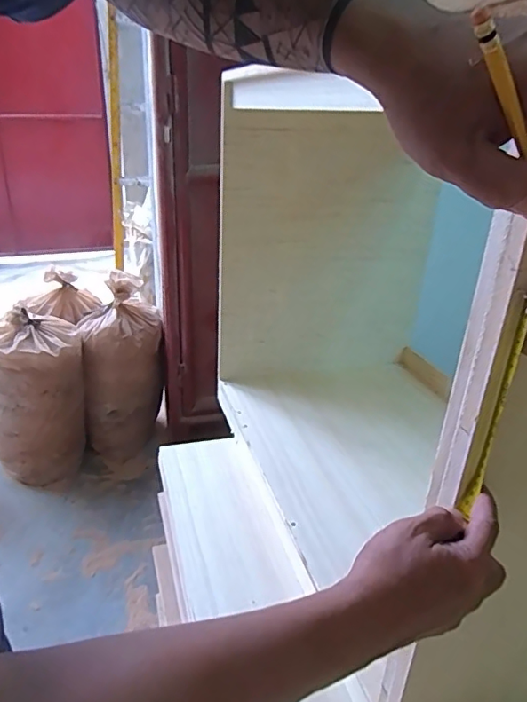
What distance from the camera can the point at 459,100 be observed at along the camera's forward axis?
10.47 inches

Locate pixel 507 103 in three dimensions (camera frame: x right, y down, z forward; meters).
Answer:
(0.117, -0.120, 0.259)

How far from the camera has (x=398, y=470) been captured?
3.438 feet

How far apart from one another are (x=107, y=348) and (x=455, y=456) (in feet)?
4.53

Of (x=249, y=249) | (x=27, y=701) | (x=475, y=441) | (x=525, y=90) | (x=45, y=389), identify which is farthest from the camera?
(x=45, y=389)

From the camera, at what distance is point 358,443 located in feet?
3.73

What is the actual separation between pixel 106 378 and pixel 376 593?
1452 millimetres

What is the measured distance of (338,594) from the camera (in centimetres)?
34.7

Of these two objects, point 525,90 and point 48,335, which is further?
point 48,335

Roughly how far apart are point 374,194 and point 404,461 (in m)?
0.63

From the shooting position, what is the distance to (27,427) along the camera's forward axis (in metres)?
1.56

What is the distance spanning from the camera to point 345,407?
1273 millimetres

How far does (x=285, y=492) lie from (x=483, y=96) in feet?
2.61

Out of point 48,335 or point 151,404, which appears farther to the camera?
point 151,404

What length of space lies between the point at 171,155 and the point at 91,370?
2.387ft

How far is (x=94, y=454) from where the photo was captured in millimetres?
1762

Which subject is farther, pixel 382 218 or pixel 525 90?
pixel 382 218

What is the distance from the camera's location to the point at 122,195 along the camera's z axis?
7.241ft

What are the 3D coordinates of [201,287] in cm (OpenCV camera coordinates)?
(-20.1, -20.0, 160.5)

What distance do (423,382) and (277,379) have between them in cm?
38.4

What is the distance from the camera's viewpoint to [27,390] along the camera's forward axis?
1.49 metres

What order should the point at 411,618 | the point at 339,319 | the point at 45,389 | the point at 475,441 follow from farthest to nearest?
the point at 45,389 > the point at 339,319 > the point at 475,441 > the point at 411,618

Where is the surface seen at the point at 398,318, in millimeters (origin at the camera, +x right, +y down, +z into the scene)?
(372, -90, 1461)
